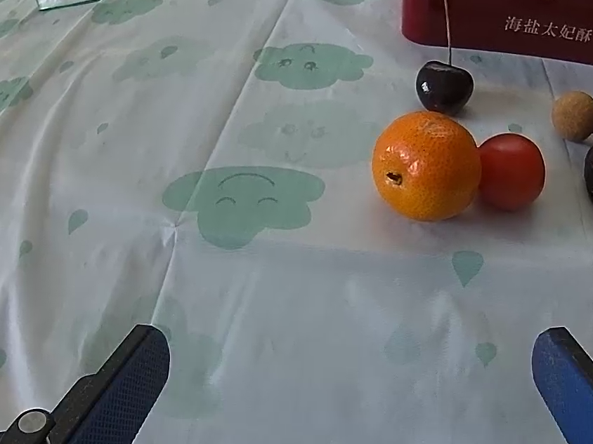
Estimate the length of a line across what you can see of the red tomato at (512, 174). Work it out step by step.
Real size ~ 3.1 cm
Endpoints: (511, 132), (513, 210)
Size in pixels = sqrt((513 - 511)**2 + (210 - 132)**2) = 78 px
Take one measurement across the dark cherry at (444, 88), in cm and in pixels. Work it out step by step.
Real size ~ 2.7 cm
Endpoints: (416, 80), (471, 96)
Size in pixels = sqrt((471 - 416)**2 + (96 - 80)**2) = 57 px
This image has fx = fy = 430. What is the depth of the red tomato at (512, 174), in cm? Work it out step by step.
Distance from the camera = focal length * real size / size in pixels = 430 * 3.1 / 78 = 17.1 cm
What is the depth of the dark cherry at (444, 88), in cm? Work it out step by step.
Distance from the camera = focal length * real size / size in pixels = 430 * 2.7 / 57 = 20.4 cm
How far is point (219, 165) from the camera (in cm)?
19.2
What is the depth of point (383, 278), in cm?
15.7
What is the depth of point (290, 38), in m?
0.252
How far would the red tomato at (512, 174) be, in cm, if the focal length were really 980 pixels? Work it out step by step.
Distance from the camera = focal length * real size / size in pixels = 980 * 3.1 / 78 = 38.9 cm
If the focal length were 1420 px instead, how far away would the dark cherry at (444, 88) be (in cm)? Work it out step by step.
Distance from the camera = focal length * real size / size in pixels = 1420 * 2.7 / 57 = 67.3 cm
